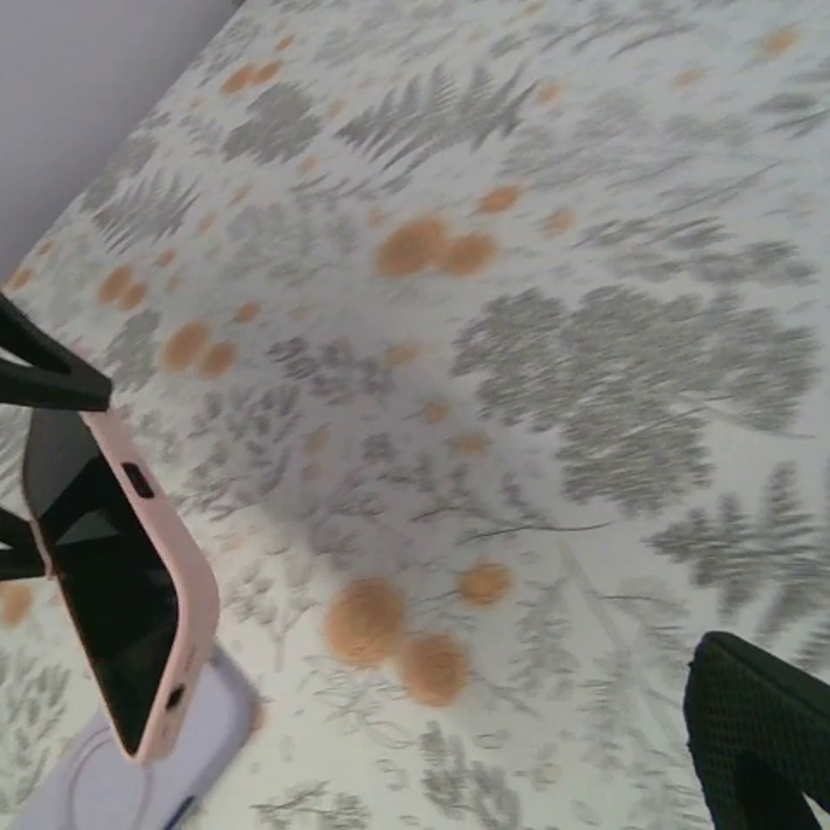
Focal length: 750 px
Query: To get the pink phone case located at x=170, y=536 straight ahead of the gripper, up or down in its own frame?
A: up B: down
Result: B
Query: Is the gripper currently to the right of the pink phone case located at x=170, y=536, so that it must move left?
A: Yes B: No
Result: A
